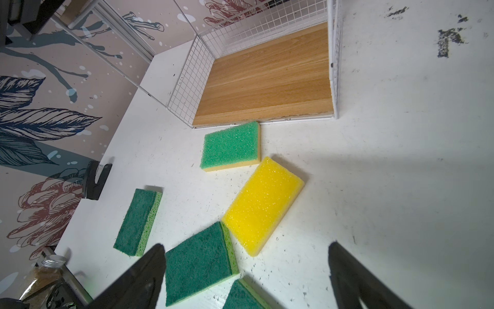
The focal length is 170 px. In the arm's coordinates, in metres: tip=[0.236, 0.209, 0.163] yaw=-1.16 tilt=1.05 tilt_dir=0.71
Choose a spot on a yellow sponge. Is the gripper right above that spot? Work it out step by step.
Yellow sponge: pixel (266, 196)
Where the gripper would land: (300, 253)
Offset right in the picture ~ -0.033 m
Offset up in the picture ~ 0.066 m
Picture right, in the arm's axes = (cos(yaw), sin(yaw)) = (cos(-1.16), sin(-1.16)) = (0.399, -0.917)
Picture up, in the arm's axes = (-sin(yaw), cos(yaw)) = (0.917, 0.399)
Move = offset right * picture right + offset up * picture up = -0.033 * (0.399, -0.917) + 0.066 * (0.917, 0.399) = (0.047, 0.057) m
Goal = tip + move = (0.236, 0.209) + (0.047, 0.057) = (0.283, 0.266) m
Distance to move = sqrt(0.047**2 + 0.057**2) = 0.074 m
Lined up (within 0.02 m)? 0.074 >= 0.02, so no
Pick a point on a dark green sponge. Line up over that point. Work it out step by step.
Dark green sponge: pixel (131, 241)
Where the gripper would land: (300, 253)
Offset right in the picture ~ -0.315 m
Offset up in the picture ~ 0.021 m
Picture right, in the arm's axes = (cos(yaw), sin(yaw)) = (cos(-1.16), sin(-1.16)) = (0.399, -0.917)
Picture up, in the arm's axes = (-sin(yaw), cos(yaw)) = (0.917, 0.399)
Move = offset right * picture right + offset up * picture up = -0.315 * (0.399, -0.917) + 0.021 * (0.917, 0.399) = (-0.106, 0.297) m
Goal = tip + move = (0.236, 0.209) + (-0.106, 0.297) = (0.130, 0.506) m
Distance to move = sqrt((-0.106)**2 + 0.297**2) = 0.315 m
Lined up before moving (within 0.02 m)? 0.315 >= 0.02, so no
